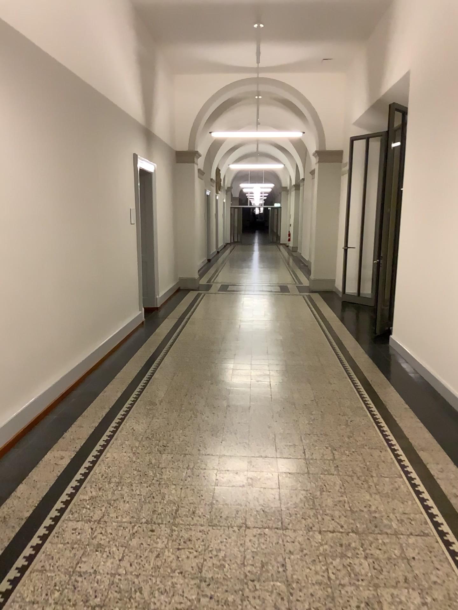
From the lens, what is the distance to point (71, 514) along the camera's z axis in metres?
2.83

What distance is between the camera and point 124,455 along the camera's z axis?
3551 millimetres

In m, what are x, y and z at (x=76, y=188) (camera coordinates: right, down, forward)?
(-1.46, -1.06, 4.88)

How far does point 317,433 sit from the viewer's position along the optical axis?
396 centimetres

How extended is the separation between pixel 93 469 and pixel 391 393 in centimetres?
275

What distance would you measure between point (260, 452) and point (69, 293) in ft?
7.68

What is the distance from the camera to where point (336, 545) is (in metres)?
2.60

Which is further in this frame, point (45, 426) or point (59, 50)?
point (59, 50)

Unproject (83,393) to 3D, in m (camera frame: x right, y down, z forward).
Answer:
(-1.33, 0.88, 4.68)

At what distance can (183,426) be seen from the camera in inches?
159

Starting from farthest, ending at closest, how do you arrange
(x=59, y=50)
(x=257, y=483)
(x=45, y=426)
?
(x=59, y=50) > (x=45, y=426) > (x=257, y=483)

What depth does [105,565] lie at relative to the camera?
2.43m

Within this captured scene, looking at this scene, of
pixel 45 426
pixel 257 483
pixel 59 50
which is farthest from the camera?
pixel 59 50

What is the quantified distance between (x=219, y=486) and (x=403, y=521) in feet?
3.56

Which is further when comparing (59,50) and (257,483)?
(59,50)

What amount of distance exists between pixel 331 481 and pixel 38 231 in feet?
9.46

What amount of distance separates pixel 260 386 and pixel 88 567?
9.01 feet

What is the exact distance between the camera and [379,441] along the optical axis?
3859mm

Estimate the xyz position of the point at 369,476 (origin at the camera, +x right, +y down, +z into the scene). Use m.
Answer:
(0.92, 1.16, 3.30)

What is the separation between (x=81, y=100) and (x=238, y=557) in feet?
14.3

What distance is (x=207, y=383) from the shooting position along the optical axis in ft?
16.3

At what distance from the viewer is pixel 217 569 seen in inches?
94.7
